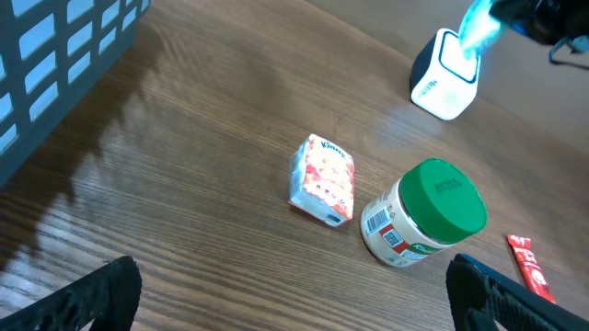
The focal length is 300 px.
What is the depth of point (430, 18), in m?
0.538
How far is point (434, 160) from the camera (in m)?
0.242
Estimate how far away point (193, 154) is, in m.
0.254
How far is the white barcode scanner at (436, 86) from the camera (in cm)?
47.0
